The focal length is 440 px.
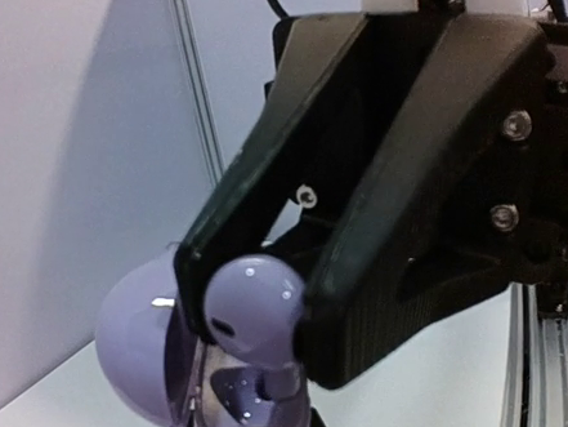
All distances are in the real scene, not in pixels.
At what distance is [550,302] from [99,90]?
88.8 centimetres

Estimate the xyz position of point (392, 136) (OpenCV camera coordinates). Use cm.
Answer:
(1.7, -1.2, 6.7)

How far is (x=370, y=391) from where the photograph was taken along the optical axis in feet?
1.762

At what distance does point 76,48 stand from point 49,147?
0.675ft

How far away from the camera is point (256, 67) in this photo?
0.971 metres

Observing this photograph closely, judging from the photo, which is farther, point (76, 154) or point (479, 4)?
point (76, 154)

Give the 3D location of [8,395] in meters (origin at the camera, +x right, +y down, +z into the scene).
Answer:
(-0.455, 0.312, 0.591)

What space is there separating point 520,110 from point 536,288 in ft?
2.286

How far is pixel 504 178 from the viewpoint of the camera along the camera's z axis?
0.086 m

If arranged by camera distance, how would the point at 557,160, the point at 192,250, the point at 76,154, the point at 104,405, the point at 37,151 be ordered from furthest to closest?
1. the point at 76,154
2. the point at 37,151
3. the point at 104,405
4. the point at 557,160
5. the point at 192,250

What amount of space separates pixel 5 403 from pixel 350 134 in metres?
0.758

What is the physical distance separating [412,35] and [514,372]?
0.551 m

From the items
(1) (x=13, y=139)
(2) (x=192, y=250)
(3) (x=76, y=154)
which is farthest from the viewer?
(3) (x=76, y=154)

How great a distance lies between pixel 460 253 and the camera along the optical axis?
96 millimetres

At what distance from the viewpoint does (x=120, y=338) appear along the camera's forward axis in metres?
0.067

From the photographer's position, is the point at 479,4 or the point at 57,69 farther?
the point at 57,69

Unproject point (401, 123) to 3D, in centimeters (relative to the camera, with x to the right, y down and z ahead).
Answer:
(1.9, -1.4, 6.8)

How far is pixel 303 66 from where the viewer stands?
8.8 cm

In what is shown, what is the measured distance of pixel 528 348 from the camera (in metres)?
0.537

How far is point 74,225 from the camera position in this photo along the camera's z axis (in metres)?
0.736

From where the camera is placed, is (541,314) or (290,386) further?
(541,314)

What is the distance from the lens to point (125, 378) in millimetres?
66

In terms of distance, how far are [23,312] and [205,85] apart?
2.247ft
